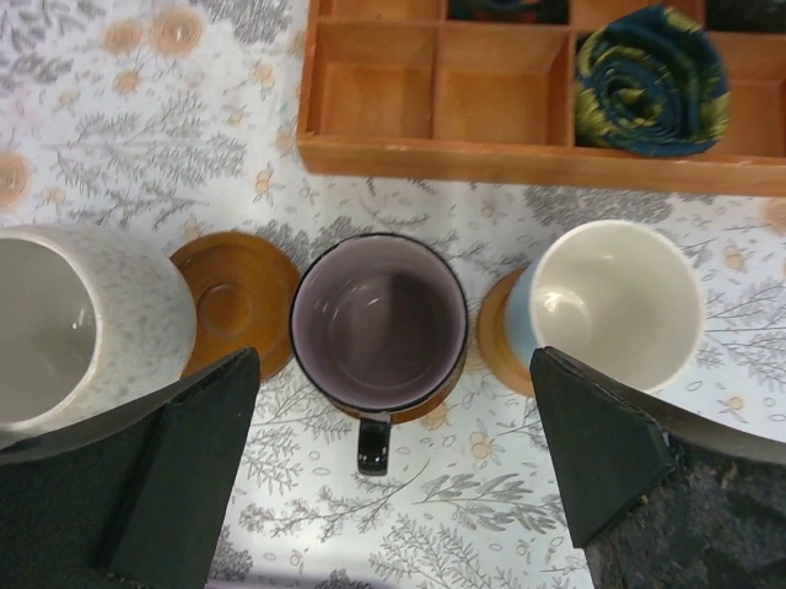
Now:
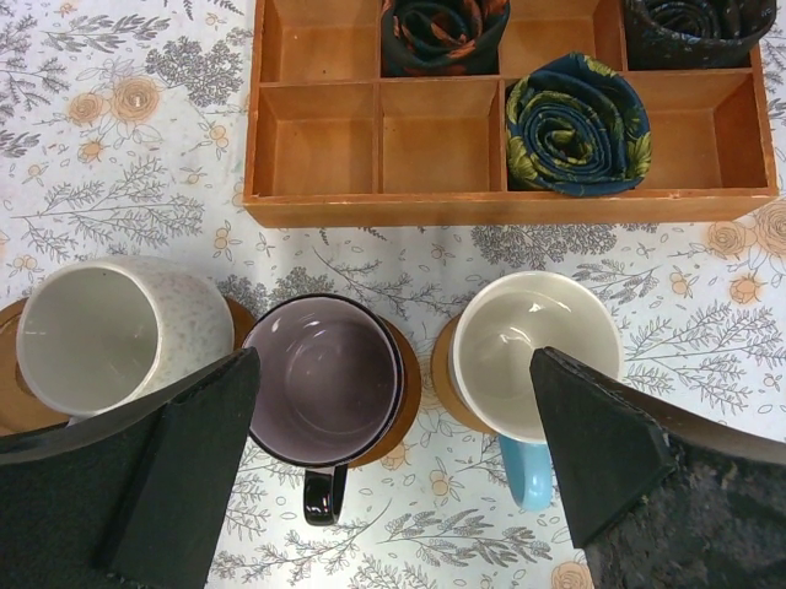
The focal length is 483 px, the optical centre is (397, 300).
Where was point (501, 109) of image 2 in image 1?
[570, 63]
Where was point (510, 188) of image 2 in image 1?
[577, 143]
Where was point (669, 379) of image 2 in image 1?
[719, 354]
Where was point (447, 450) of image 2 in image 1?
[489, 413]
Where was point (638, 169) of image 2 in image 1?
[711, 132]
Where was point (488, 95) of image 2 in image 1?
[552, 50]
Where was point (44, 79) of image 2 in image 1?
[79, 2]
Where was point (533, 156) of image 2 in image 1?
[603, 112]
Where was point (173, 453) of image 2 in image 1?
on the gripper
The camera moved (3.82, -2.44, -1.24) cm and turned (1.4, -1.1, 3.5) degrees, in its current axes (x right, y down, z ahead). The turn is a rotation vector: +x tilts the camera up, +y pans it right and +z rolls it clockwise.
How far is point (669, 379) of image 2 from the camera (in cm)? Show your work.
Same point in image 1: (719, 354)
Lens distortion: small
Without the rotation = (719, 354) rotated by (-1.4, 1.1, -3.5) degrees = (737, 346)
Parallax in x = 737 - 669 = 68 px
Pixels from centre = 737 - 397 = 340 px
Depth = (focal length * move right - pixels from centre * move ahead) / parallax = (483 * 3.82 - 340 * (-1.24)) / 68 = (1845.06 - (-421.6)) / 68 = 2266.66 / 68 = 33.3 cm
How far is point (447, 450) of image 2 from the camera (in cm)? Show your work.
Same point in image 1: (489, 413)
Lens distortion: small
Without the rotation = (489, 413) rotated by (-1.4, 1.1, -3.5) degrees = (506, 420)
Parallax in x = 506 - 447 = 59 px
Pixels from centre = 506 - 397 = 109 px
Depth = (focal length * move right - pixels from centre * move ahead) / parallax = (483 * 3.82 - 109 * (-1.24)) / 59 = (1845.06 - (-135.16)) / 59 = 1980.22 / 59 = 33.6 cm
